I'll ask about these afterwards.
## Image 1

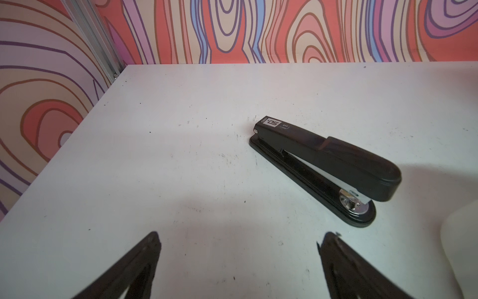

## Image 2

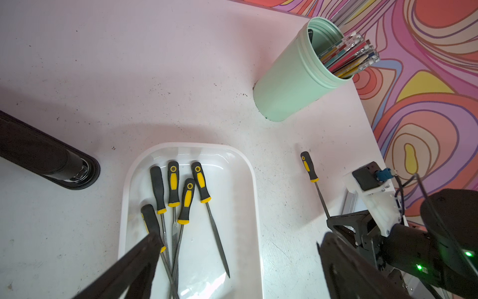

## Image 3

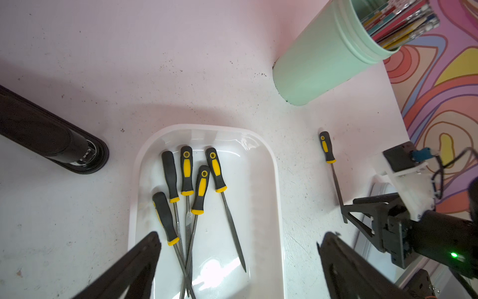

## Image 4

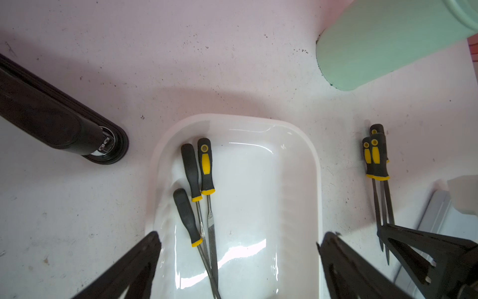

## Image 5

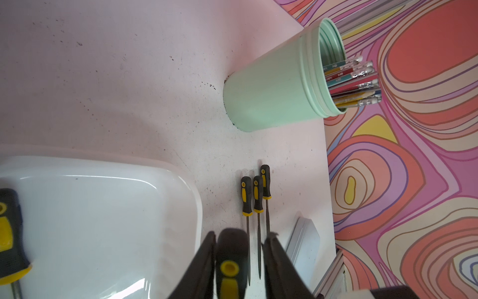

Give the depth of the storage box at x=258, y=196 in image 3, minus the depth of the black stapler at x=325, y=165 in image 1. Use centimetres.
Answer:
9.1
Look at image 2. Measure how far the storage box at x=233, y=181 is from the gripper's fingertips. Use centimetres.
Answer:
19.7
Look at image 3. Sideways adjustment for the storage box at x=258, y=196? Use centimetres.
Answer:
2.8 to the right
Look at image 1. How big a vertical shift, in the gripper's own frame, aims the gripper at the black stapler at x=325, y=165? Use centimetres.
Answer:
0.1 up
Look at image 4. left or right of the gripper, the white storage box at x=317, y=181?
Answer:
right
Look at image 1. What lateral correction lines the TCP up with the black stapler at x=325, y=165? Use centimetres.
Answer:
8.2 to the right
